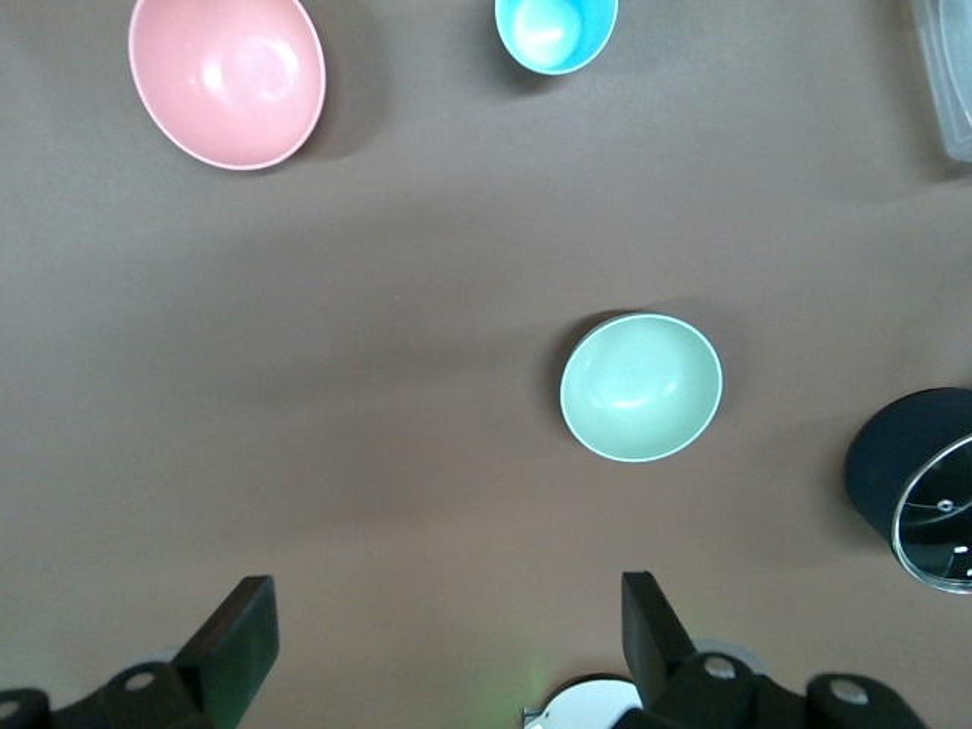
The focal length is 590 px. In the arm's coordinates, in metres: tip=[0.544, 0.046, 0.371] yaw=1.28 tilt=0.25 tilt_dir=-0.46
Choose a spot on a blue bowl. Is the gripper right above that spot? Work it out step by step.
Blue bowl: pixel (555, 37)
Where the gripper would land: (490, 282)
Gap right in the picture ≈ 0.050 m
Gap up in the picture ≈ 0.189 m
Picture right, in the arm's axes = (cos(yaw), sin(yaw)) = (cos(1.28), sin(1.28)) = (0.287, 0.958)
Picture up, in the arm's axes = (-sin(yaw), cos(yaw)) = (-0.958, 0.287)
Move = gap right * picture right + gap up * picture up = 0.050 * (0.287, 0.958) + 0.189 * (-0.958, 0.287) = (-0.167, 0.102) m
Goal = tip + move = (0.544, 0.046) + (-0.167, 0.102) = (0.377, 0.148) m
Distance to move = sqrt((-0.167)^2 + 0.102^2) = 0.196 m
Lined up (within 0.02 m)? 0.196 >= 0.02, so no
